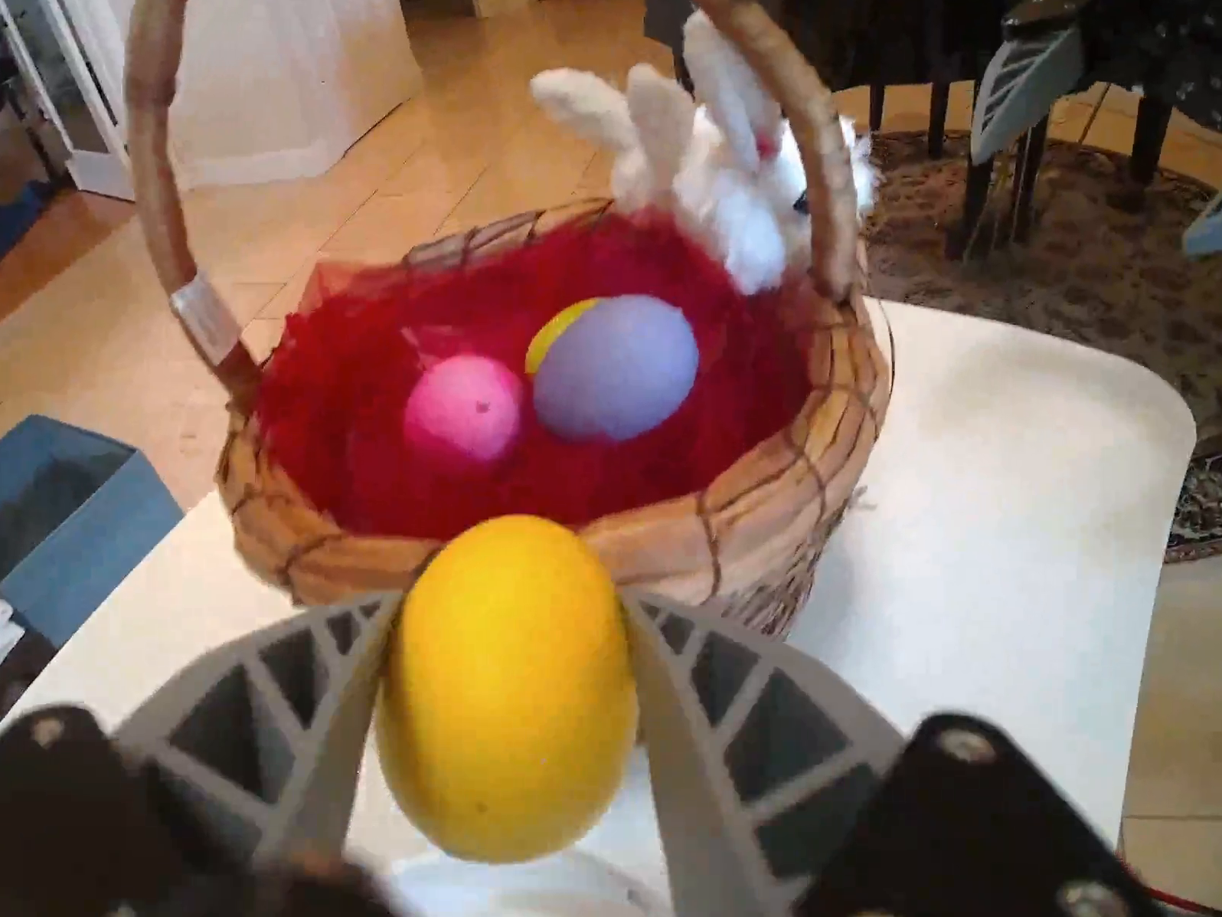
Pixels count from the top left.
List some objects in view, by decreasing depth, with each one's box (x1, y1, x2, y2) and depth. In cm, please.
1. pink egg: [404, 355, 524, 467], 23.1 cm
2. purple egg: [533, 295, 699, 440], 21.1 cm

